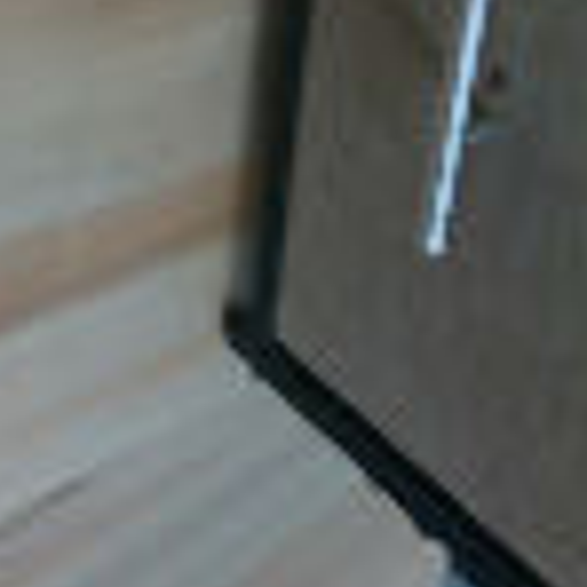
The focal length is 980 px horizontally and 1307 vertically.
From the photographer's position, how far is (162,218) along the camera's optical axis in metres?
0.480

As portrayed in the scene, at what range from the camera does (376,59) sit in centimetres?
44.2

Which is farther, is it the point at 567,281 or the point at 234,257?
the point at 234,257

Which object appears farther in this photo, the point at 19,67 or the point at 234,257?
the point at 234,257

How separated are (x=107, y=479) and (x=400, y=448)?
0.153 metres

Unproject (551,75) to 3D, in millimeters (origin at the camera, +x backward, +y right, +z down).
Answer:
(-389, 100, -64)

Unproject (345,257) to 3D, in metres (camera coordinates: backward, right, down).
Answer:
(-0.470, 0.025, -0.013)

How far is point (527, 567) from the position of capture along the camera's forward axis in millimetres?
429

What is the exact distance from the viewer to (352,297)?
0.470 m

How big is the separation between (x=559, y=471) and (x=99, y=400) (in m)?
0.217

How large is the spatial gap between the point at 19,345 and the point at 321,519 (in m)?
0.300

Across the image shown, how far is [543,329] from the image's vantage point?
1.332ft

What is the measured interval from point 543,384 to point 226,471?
0.228m

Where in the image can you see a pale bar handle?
[471, 19]

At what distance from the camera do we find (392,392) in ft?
1.515

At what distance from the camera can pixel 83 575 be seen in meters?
0.510

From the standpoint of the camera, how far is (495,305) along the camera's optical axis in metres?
0.419
